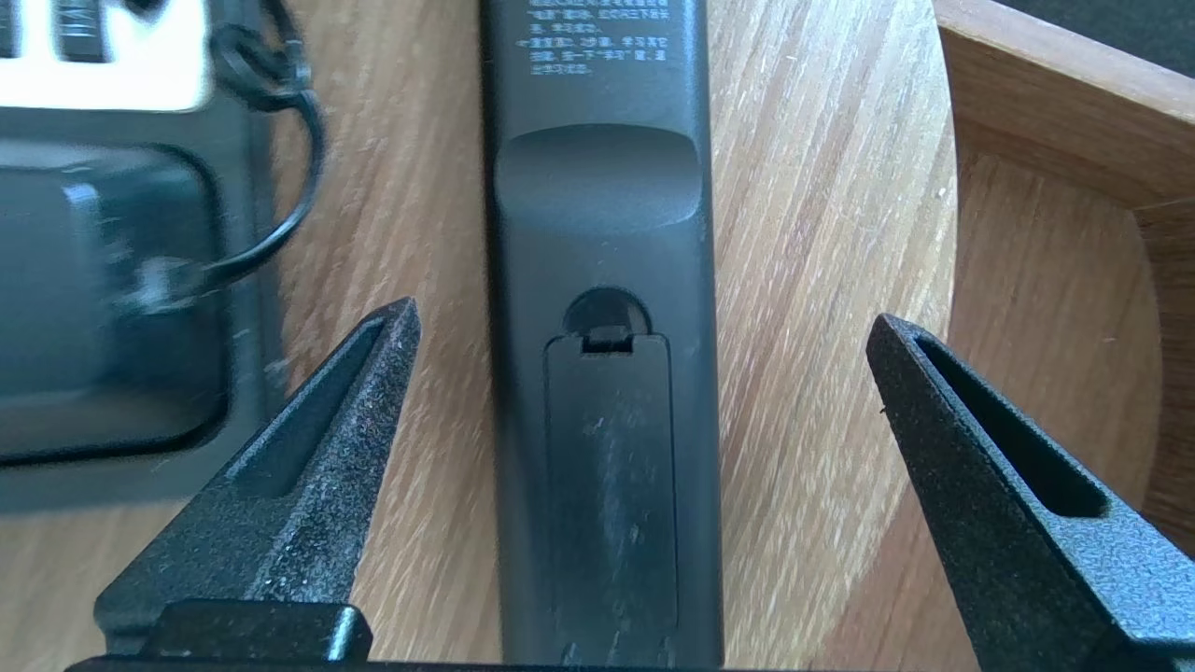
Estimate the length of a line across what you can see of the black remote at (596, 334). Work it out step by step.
Actual size ≈ 4.4 cm
Endpoints: (491, 337), (715, 331)
Size in pixels = √((715 − 491)² + (337 − 331)²) = 224 px
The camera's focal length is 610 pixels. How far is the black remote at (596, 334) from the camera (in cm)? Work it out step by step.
Depth = focal length × actual size ÷ size in pixels = 610 × 4.4 ÷ 224 = 12.0 cm
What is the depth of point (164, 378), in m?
0.11
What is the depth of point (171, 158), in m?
0.11
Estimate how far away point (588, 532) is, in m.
0.12
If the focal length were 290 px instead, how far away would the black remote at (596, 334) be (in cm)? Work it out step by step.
Depth = focal length × actual size ÷ size in pixels = 290 × 4.4 ÷ 224 = 5.7 cm
